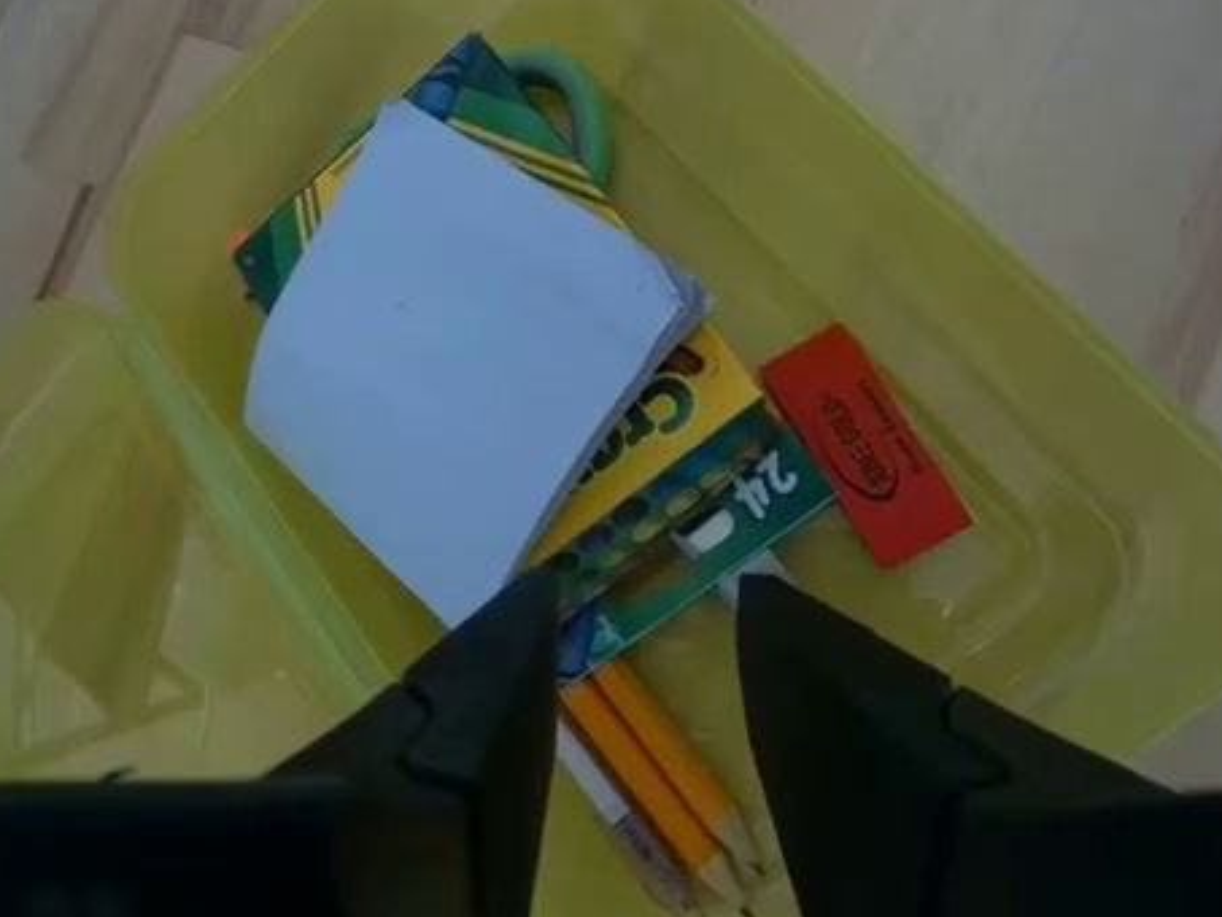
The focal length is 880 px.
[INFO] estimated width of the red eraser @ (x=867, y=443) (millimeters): 20
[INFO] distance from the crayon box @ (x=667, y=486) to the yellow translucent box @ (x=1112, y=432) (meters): 0.10
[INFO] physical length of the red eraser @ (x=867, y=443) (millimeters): 50
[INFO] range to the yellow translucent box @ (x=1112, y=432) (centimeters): 19
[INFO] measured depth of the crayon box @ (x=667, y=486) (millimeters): 167
